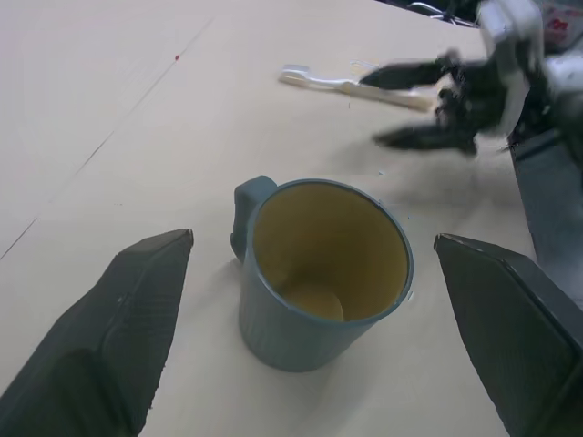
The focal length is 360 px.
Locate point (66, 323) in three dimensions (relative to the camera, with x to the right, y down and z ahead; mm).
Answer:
(-37, 17, 59)

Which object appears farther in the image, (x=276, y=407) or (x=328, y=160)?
(x=328, y=160)

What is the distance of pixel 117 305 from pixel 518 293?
0.074m

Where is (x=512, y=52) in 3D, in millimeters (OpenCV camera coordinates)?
(153, -116, 245)

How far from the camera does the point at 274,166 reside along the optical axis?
31.4 cm

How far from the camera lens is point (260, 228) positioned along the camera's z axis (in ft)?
0.620

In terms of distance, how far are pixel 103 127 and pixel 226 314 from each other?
0.209m

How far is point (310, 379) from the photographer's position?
21.2cm

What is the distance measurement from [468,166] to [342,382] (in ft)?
0.816

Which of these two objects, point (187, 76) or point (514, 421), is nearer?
point (514, 421)

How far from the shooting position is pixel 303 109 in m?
0.367

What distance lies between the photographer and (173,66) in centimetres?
38.4

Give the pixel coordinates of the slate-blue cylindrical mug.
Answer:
(319, 274)

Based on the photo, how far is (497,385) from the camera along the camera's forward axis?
0.072 metres

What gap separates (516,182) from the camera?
0.347m

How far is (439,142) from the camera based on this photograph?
298 mm

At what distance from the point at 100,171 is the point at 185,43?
21.1 cm

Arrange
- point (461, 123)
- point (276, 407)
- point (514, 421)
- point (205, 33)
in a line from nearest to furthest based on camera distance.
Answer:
point (514, 421) < point (276, 407) < point (461, 123) < point (205, 33)
